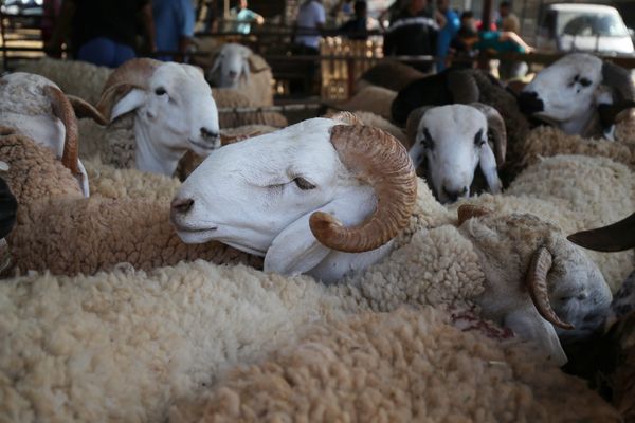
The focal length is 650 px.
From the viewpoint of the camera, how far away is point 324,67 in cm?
1116

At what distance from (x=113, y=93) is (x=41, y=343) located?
8.06 ft

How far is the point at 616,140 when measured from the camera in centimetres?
439

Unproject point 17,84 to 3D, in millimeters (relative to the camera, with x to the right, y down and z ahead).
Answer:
(-1311, -557, 2840)

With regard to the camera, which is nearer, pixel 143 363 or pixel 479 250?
pixel 143 363

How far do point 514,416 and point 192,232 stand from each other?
43.1 inches

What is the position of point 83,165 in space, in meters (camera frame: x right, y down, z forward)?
(-1.09, -0.21, 3.03)

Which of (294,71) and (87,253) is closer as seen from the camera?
(87,253)

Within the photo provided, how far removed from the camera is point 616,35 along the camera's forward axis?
8.01 meters

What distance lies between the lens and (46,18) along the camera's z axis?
9555 millimetres

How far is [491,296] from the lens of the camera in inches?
78.9

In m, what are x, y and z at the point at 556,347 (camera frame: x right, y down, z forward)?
(0.72, 0.41, 1.97)

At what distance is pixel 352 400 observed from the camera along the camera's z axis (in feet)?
4.65

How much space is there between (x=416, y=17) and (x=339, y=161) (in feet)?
26.0

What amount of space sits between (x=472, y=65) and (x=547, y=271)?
24.0 feet

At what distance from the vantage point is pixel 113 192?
291 cm

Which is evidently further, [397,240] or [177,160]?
[177,160]

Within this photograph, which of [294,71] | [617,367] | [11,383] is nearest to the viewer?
[11,383]

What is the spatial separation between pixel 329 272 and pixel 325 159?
0.40 m

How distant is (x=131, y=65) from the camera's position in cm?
374

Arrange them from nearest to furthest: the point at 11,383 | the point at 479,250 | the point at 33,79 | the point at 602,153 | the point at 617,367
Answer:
the point at 11,383 < the point at 617,367 < the point at 479,250 < the point at 33,79 < the point at 602,153

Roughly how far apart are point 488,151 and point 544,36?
858 centimetres

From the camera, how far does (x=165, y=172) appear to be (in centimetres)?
387
